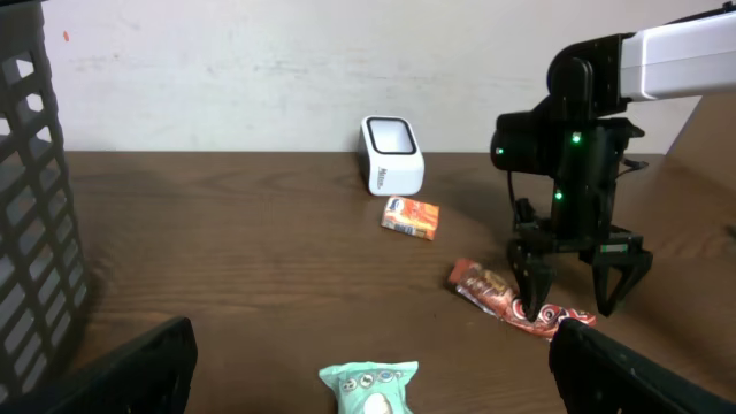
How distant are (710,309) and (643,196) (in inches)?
12.12

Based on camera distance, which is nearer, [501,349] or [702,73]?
[702,73]

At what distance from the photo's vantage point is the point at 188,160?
59.3cm

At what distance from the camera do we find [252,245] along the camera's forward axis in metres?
0.455

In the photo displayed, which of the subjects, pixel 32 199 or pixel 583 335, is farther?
pixel 32 199

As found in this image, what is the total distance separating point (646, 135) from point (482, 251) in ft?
2.245

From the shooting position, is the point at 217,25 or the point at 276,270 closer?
the point at 276,270

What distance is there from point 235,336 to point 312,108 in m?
0.405

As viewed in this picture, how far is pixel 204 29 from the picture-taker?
0.530 m

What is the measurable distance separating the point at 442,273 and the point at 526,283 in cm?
10.6

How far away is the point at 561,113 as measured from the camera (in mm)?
335

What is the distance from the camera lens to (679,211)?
27.51 inches

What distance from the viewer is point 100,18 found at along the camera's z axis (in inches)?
19.45

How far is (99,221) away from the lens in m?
0.450

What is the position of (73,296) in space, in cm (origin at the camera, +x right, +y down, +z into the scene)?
(-24.4, 7.3, 30.2)

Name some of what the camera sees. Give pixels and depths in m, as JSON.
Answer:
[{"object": "teal packet", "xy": [368, 386], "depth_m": 0.301}, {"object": "white scanner", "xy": [391, 154], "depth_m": 0.564}, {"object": "red-orange candy wrapper", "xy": [489, 286], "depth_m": 0.413}, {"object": "small orange packet", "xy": [411, 216], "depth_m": 0.517}]

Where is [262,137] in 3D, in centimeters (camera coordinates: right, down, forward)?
(-18.5, -12.0, 64.0)

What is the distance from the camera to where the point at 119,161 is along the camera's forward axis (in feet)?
1.842
